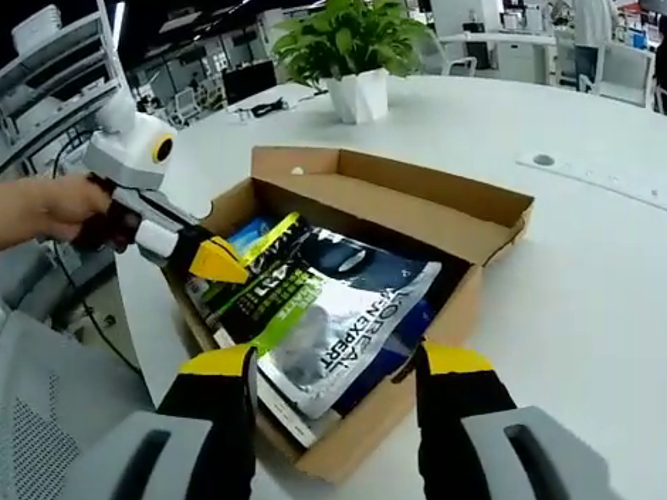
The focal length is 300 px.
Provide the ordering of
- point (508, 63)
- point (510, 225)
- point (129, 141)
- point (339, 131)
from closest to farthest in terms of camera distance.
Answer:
point (129, 141) < point (510, 225) < point (339, 131) < point (508, 63)

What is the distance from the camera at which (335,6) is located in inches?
19.16

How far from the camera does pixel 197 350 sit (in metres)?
0.286

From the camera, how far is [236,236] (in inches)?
14.28

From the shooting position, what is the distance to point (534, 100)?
0.594 m

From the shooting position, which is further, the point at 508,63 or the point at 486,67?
the point at 486,67

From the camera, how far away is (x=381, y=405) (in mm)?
138

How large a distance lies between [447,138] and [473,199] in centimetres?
27.0

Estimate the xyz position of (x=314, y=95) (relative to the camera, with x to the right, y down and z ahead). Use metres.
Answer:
(-0.080, -0.624, 1.102)

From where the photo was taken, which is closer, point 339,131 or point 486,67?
point 339,131

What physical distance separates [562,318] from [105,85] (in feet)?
7.844

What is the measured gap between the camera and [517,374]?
0.619 ft

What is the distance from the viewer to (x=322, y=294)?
20.2cm

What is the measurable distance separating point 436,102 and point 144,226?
2.500 ft

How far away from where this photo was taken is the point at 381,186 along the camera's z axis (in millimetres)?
396

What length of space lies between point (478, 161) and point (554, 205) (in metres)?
0.160

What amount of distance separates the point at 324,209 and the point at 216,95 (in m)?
6.339

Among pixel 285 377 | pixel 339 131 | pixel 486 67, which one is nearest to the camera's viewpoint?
pixel 285 377

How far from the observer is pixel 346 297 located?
0.193 metres

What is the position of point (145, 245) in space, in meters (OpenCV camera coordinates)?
(-0.147, 0.000, 0.201)

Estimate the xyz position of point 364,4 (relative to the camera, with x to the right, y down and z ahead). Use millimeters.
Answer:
(69, -544, 502)

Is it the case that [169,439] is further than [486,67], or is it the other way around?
[486,67]

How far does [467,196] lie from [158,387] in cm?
40.2
